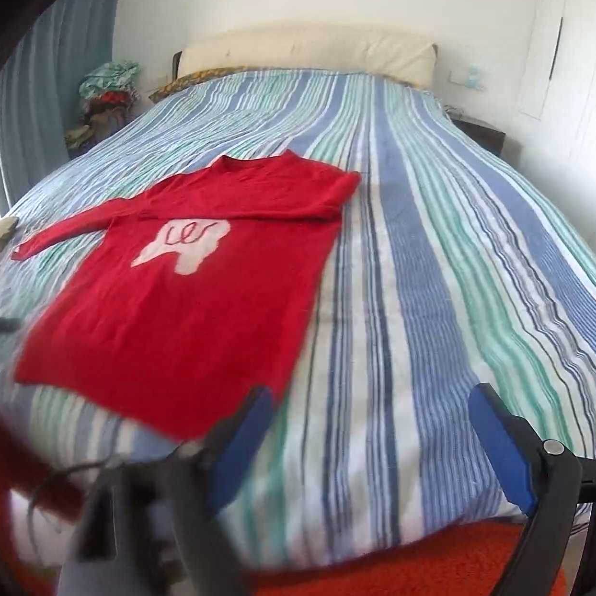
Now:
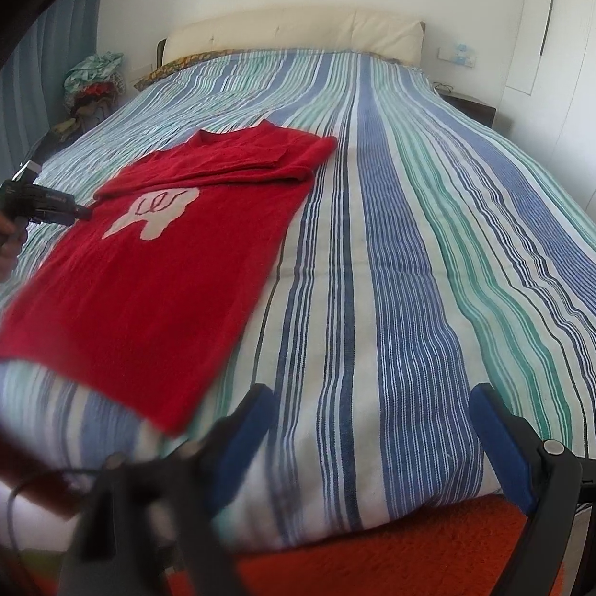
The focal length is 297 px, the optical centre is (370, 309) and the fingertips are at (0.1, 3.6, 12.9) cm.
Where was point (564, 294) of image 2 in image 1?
[571, 337]
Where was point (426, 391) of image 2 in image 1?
[456, 429]
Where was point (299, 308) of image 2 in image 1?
[341, 355]
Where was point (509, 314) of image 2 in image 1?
[523, 359]
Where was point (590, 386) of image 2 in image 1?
[591, 423]
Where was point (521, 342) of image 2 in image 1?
[534, 385]
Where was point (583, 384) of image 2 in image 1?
[585, 421]
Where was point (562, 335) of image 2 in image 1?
[568, 377]
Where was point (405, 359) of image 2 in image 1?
[437, 403]
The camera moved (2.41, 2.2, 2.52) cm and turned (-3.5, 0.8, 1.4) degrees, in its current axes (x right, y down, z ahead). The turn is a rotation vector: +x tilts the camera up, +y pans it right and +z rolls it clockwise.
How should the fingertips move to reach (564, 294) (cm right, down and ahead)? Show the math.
In image 1: (571, 337)
Lens distortion: too large to triangulate
Estimated depth ≈ 22.7 cm
Right of the camera ≈ 17.6 cm
Down from the camera ≈ -1.3 cm
Offset = (right, down, depth) - fingertips = (17.6, -1.3, 22.7) - (0.1, 3.6, 12.9) = (17.5, -4.9, 9.8) cm
Between the fingers? no
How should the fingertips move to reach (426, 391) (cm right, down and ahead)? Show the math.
In image 1: (456, 429)
Lens distortion: too large to triangulate
Estimated depth ≈ 15.8 cm
Right of the camera ≈ 3.1 cm
Down from the camera ≈ 4.5 cm
Offset = (right, down, depth) - fingertips = (3.1, 4.5, 15.8) - (0.1, 3.6, 12.9) = (3.0, 0.9, 2.9) cm
Between the fingers? no
